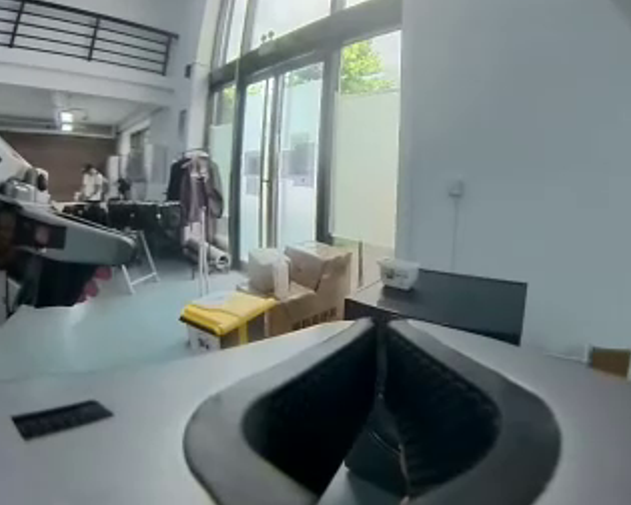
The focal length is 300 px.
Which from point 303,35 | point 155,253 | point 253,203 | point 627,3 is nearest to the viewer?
point 627,3

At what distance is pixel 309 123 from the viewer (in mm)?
2788

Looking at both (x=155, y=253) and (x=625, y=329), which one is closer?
(x=625, y=329)

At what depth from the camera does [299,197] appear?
9.929ft

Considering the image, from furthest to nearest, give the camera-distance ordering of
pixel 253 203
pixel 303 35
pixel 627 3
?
pixel 253 203 → pixel 303 35 → pixel 627 3

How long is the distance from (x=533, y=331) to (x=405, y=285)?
2.790 feet

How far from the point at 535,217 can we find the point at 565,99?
2.021 feet

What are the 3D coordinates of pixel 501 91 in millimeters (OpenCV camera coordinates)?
(954, -801, 1203)

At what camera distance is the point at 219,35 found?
157.75 inches

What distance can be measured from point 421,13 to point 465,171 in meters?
1.08

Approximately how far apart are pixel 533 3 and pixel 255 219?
340.2cm

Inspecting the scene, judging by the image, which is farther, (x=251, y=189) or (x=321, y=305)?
(x=251, y=189)

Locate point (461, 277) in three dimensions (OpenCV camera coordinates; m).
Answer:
(0.636, 0.136, 1.266)

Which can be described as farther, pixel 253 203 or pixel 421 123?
pixel 253 203

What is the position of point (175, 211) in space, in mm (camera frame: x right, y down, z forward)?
(-1422, -358, 3037)

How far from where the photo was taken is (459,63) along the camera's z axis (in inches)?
52.20

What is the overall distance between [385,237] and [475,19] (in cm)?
166.2

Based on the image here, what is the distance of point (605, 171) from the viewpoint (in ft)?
3.09

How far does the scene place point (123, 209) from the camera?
9.569ft

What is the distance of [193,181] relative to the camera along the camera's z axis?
360.6cm

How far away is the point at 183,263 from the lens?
4.23 metres

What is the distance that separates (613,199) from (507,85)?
31.15 inches

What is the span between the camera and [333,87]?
2.44m
